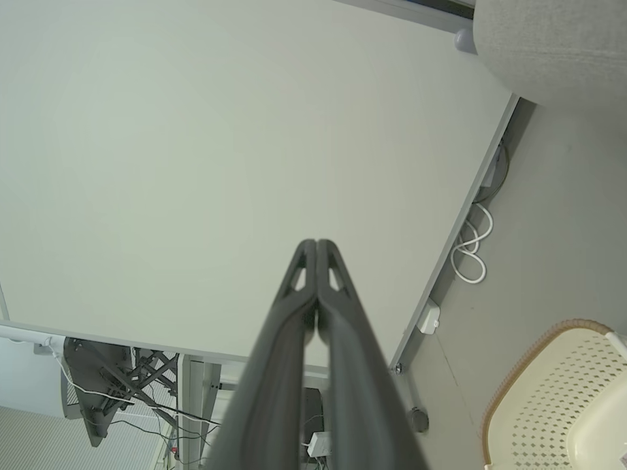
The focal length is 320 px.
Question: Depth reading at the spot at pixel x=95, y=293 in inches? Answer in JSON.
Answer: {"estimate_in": 34.2}

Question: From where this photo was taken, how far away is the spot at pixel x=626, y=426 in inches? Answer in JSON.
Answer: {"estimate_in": 15.7}

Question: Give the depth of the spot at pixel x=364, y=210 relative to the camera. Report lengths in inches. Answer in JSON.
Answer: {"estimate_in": 30.4}

